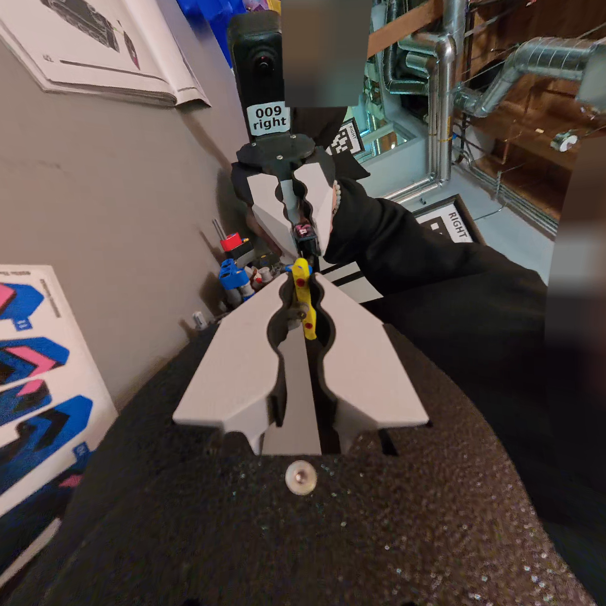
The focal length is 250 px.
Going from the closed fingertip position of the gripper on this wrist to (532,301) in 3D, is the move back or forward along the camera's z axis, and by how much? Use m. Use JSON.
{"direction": "forward", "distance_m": 0.179}

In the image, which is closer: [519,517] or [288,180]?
[519,517]

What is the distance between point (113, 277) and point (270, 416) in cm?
8.8

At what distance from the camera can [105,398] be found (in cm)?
8.6

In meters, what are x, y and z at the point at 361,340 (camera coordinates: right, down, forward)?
(0.021, 0.013, 0.090)

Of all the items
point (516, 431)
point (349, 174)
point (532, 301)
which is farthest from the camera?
point (349, 174)

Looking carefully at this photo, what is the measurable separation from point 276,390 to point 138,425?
0.115 ft

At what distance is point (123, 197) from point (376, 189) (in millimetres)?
4511

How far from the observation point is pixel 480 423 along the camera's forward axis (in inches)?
2.51

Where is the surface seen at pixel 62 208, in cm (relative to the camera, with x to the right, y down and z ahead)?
(-9.0, -3.5, 9.5)

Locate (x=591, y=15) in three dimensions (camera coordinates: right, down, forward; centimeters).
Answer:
(243.0, -242.5, 214.3)

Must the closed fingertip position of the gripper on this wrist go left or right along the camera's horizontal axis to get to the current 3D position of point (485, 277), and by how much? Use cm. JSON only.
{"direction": "right", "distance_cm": 26.8}

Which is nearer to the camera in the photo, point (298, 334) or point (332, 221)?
point (298, 334)

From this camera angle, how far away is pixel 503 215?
308.8cm

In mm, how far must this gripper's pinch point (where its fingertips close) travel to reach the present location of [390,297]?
302

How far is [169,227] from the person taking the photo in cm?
15.2

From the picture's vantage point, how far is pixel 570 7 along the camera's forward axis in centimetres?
226.6

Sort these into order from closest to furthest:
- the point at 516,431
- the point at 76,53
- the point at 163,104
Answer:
1. the point at 76,53
2. the point at 163,104
3. the point at 516,431

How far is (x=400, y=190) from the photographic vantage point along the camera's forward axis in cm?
385.0

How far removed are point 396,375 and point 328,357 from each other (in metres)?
0.021

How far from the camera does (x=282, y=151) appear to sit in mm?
235

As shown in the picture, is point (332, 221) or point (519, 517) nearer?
point (519, 517)

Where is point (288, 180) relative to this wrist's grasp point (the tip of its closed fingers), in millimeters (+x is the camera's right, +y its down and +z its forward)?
(-14, -102, 89)

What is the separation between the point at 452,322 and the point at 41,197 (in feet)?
1.285

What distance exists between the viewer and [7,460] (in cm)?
6.0

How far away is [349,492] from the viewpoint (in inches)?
1.89
